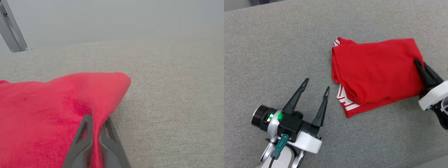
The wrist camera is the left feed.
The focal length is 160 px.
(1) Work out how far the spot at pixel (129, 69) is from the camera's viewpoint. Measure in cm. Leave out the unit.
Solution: 25.8
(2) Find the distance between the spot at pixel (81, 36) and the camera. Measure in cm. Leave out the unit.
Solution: 62.1
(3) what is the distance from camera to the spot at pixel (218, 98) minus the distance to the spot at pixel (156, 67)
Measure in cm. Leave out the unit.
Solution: -5.5
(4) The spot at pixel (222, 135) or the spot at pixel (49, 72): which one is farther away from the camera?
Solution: spot at pixel (49, 72)
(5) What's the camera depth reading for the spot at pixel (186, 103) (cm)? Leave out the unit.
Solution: 19.9
